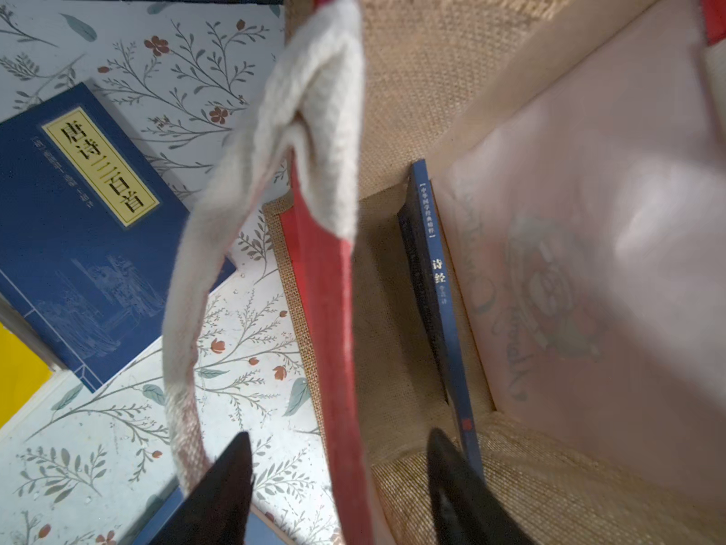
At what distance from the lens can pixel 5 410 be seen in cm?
17.2

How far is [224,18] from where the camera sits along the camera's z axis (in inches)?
11.07

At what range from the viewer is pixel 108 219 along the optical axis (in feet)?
0.71

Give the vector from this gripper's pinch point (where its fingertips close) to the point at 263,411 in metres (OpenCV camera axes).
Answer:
(-0.075, 0.058, 0.153)

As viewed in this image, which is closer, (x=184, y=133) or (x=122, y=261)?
(x=122, y=261)

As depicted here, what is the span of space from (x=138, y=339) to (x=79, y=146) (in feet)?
0.48

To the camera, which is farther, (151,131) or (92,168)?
(151,131)

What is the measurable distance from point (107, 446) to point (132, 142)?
0.22 m

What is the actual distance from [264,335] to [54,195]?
0.602ft

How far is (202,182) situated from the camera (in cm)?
25.4

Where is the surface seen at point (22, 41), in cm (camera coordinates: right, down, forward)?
(-27.0, -17.2, 21.8)

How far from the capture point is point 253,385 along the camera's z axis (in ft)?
0.81

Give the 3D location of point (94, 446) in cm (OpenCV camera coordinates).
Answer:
(-19.4, 11.7, 20.3)

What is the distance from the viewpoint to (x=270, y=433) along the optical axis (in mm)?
248

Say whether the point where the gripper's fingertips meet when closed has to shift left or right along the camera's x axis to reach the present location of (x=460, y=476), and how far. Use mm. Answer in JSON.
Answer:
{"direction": "right", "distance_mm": 31}

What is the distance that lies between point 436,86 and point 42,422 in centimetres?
30.7

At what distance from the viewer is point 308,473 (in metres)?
0.25

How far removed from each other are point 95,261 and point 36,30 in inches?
7.37

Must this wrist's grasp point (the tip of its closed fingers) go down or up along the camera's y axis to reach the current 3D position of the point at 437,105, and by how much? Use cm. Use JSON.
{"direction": "up", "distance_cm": 11.1}

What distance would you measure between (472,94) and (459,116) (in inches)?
0.58

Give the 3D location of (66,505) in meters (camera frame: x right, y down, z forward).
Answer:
(-0.205, 0.151, 0.193)

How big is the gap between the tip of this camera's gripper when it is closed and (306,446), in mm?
189

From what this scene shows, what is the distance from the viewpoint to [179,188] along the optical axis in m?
0.25

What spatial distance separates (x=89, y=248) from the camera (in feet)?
0.69

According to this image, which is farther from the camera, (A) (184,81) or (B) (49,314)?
(A) (184,81)
